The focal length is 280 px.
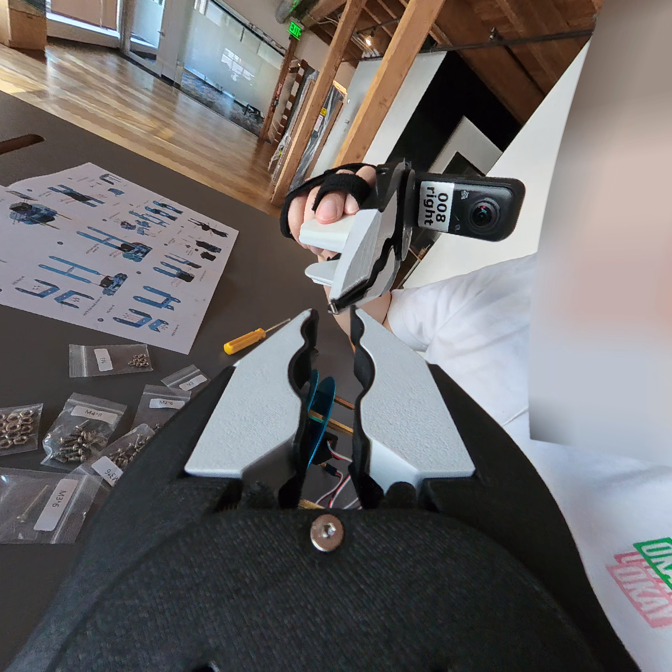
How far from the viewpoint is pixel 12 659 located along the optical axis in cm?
14.4

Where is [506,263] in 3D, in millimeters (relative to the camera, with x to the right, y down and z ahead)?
(226, -96, 373)

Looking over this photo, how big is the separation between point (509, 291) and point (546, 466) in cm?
19.6

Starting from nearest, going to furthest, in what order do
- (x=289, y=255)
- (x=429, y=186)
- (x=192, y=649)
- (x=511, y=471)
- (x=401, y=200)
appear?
(x=192, y=649)
(x=511, y=471)
(x=401, y=200)
(x=429, y=186)
(x=289, y=255)

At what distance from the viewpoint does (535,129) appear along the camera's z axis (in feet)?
8.23

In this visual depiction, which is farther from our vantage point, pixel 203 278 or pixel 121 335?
pixel 203 278

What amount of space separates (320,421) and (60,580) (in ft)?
0.59

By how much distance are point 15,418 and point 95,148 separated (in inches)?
26.07

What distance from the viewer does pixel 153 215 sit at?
51.9 centimetres

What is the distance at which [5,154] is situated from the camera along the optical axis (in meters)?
0.44

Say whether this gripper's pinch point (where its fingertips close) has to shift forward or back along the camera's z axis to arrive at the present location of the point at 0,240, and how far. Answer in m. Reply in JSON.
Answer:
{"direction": "forward", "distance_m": 0.159}

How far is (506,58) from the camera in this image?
148.63 inches

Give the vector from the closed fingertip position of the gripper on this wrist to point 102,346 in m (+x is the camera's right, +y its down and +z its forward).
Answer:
(-0.239, 0.025, 0.136)

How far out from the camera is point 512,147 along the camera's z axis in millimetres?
2661

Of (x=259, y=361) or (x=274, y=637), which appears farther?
(x=259, y=361)

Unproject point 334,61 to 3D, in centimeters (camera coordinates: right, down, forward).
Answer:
(-2.5, -357.7, 367.3)

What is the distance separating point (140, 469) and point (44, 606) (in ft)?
0.65

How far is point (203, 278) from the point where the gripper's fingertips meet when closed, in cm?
36.9

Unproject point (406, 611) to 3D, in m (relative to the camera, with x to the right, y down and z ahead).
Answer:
(0.010, 0.041, 0.041)

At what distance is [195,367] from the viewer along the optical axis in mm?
326

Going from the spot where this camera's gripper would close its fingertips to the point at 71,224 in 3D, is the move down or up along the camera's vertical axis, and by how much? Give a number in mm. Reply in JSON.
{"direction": "up", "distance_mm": 133}

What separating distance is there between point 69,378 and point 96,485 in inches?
4.14

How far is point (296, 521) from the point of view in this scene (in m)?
0.05

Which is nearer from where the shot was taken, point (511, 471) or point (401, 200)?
point (511, 471)

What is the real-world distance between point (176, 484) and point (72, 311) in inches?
13.67

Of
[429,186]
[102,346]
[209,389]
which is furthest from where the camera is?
[102,346]

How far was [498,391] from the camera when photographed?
29.5 cm
